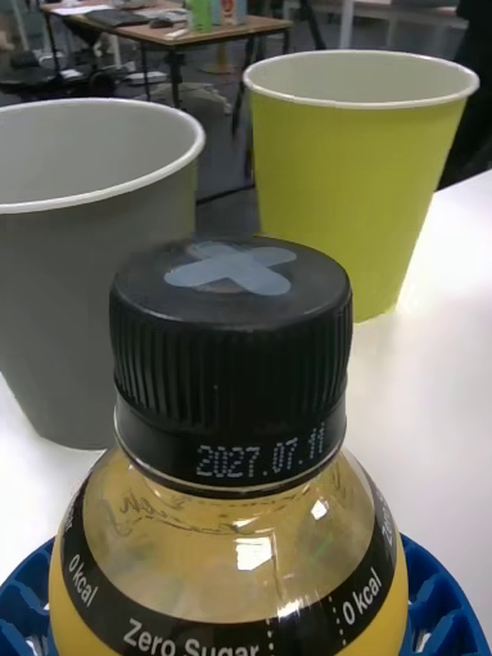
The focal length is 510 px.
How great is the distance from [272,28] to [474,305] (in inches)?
89.10

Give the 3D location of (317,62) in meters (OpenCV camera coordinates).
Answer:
(0.076, -0.281, 0.552)

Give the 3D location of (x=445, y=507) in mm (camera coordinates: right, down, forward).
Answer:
(150, 135, 377)

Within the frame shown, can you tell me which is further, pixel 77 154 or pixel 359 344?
pixel 359 344

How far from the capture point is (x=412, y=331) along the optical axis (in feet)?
1.783

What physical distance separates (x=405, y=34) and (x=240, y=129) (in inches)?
99.73

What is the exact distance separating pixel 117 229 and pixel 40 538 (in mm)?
229

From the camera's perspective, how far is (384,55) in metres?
0.542

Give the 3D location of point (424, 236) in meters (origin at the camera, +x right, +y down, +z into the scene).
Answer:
(0.244, -0.125, 0.706)

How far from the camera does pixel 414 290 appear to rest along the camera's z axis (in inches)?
23.82

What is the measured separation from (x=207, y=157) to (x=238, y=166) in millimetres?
243

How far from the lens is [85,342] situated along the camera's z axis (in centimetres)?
33.2

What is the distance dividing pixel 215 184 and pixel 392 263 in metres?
2.294

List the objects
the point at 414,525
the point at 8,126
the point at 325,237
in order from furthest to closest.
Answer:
the point at 325,237 > the point at 8,126 > the point at 414,525

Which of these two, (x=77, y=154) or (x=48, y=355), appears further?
(x=77, y=154)

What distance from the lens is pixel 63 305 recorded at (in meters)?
0.308

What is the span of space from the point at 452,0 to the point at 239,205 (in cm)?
124.8

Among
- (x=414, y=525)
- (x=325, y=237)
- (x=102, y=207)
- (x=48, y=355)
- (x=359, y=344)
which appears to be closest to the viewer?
(x=102, y=207)

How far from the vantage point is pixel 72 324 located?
1.048 feet

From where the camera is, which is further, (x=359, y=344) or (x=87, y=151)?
(x=359, y=344)

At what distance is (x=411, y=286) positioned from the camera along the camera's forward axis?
0.610 meters

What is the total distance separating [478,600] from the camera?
1.057 feet

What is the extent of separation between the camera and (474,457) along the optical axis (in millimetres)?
413
